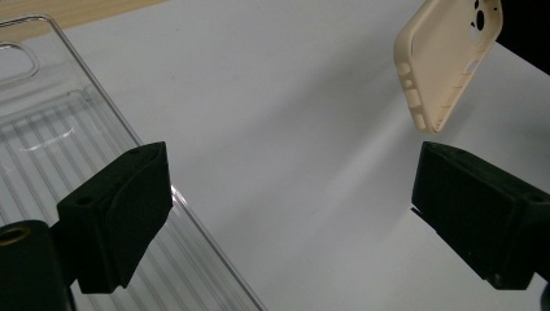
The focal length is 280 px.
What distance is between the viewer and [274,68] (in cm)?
32.0

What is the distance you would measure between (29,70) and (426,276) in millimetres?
391

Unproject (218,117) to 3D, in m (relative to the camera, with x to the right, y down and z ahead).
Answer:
(-0.054, -0.037, 0.270)

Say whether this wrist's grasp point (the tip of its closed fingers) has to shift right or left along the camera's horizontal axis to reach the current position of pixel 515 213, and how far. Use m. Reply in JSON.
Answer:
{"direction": "right", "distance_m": 0.045}

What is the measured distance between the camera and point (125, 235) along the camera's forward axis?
2.73 inches

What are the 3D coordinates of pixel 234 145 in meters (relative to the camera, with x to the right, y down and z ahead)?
(-0.037, -0.009, 0.258)

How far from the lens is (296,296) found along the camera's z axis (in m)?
0.205

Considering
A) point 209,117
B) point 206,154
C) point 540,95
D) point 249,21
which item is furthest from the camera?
point 540,95

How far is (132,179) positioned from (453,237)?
90 mm

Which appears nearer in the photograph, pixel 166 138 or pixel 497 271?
pixel 497 271

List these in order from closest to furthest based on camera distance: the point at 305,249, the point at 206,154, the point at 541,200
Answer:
the point at 541,200 < the point at 305,249 < the point at 206,154

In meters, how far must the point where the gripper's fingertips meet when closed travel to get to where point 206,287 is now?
0.135

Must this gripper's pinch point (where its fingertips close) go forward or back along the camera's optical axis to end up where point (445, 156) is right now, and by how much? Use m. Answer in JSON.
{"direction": "back", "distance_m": 0.029}

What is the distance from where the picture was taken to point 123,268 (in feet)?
0.227

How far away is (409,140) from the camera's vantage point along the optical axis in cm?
30.8

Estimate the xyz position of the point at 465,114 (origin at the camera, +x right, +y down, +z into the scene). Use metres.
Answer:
(0.239, -0.052, 0.351)

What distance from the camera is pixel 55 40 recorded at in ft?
0.898

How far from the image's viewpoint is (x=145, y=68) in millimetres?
281

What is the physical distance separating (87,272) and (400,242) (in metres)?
0.241

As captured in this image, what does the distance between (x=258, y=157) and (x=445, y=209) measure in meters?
0.187

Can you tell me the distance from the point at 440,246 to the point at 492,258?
0.212 m

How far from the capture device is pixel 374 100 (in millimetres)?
329

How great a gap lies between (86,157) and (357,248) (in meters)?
0.232

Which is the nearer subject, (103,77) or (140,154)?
(140,154)

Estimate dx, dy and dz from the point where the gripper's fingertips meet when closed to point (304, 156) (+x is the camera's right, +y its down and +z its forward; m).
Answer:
(0.018, -0.002, 0.157)

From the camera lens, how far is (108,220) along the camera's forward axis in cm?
6.3

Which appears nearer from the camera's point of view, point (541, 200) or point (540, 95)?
point (541, 200)
